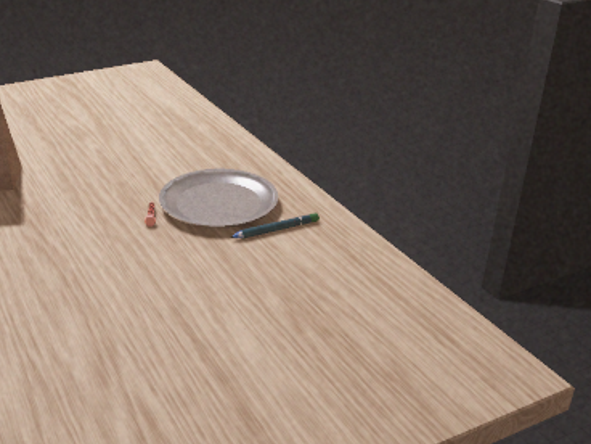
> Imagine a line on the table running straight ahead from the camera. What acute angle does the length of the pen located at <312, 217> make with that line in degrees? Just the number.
61
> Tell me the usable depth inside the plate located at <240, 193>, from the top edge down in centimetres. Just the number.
1
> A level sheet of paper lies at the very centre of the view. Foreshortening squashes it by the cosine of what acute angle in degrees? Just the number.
59
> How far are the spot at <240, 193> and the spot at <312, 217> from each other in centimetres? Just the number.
11
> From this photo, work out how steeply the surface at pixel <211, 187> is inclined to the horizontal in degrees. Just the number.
2
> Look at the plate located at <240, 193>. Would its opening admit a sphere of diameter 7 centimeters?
yes
